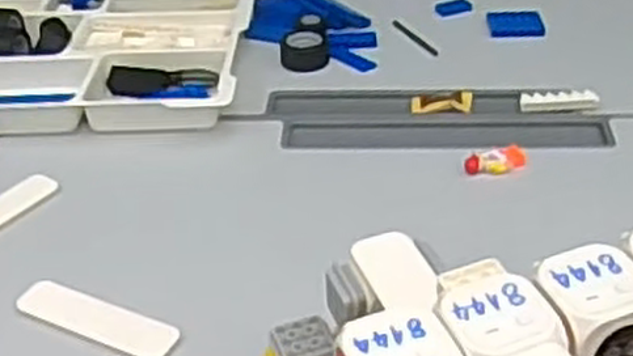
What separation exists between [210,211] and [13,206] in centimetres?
13.9

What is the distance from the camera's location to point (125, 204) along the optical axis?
672mm

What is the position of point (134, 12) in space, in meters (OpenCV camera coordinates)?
(-0.169, -0.153, 0.893)

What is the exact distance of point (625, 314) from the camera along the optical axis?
0.285 meters

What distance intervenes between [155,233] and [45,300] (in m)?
0.088

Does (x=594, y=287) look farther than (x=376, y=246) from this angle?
No

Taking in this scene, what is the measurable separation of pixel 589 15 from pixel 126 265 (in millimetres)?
508

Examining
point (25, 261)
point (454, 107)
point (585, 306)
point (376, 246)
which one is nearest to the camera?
point (585, 306)

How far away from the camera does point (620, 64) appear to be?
81.2 cm

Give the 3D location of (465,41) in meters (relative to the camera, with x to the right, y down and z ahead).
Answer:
(0.133, -0.122, 0.870)

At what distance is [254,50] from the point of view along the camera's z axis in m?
0.859

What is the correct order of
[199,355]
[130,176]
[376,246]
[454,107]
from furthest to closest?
[454,107]
[130,176]
[199,355]
[376,246]

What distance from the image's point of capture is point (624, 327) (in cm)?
28.5

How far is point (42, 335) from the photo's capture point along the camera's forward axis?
1.856ft

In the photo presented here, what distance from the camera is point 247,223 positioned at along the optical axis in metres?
0.652

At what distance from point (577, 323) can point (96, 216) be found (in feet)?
1.440

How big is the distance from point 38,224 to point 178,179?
0.333 feet

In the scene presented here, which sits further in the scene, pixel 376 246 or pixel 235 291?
pixel 235 291

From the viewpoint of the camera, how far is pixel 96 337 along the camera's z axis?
0.562m

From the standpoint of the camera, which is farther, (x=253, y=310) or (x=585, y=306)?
(x=253, y=310)

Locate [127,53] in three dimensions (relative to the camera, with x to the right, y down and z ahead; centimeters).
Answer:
(-15.9, -10.5, 81.5)

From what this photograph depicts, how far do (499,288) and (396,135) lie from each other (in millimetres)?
460

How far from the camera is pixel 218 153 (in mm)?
725
